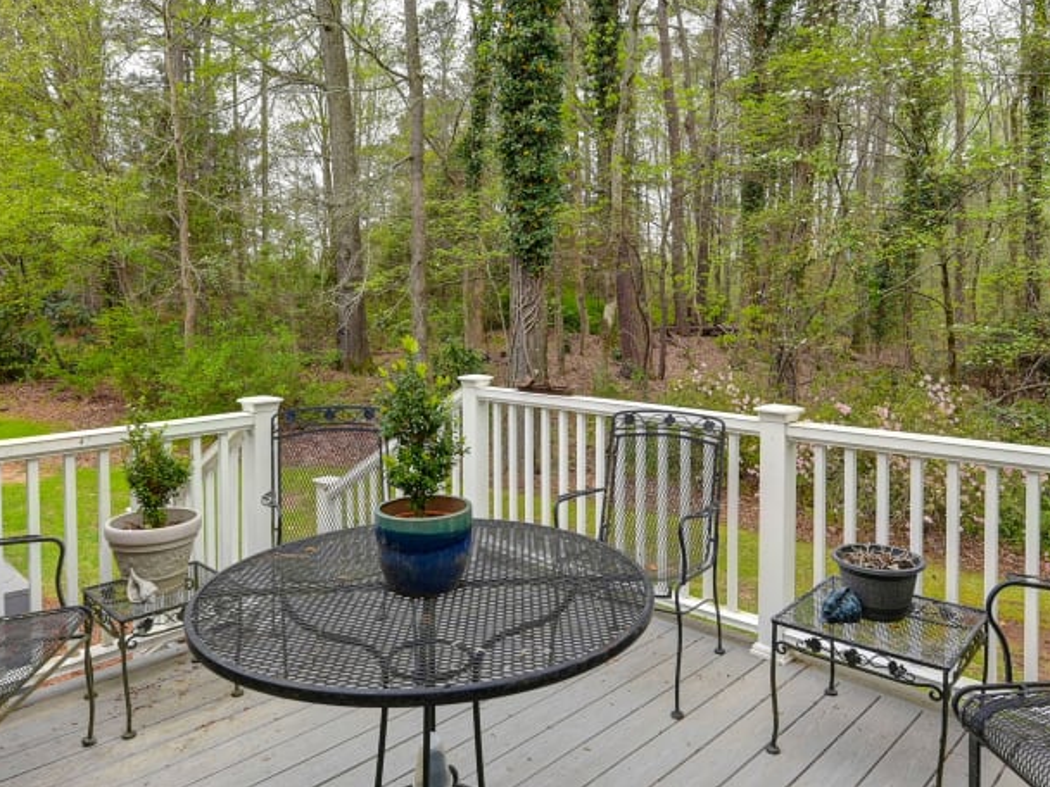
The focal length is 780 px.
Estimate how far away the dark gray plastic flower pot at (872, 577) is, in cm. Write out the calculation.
Opposite edges: (833, 559), (922, 559)
Real size ≈ 27.0 cm
Size in pixels = 922 - 833 = 89 px
Distance from the camera = focal length · real size / size in pixels = 780 · 27.0 / 89 = 236.6 cm
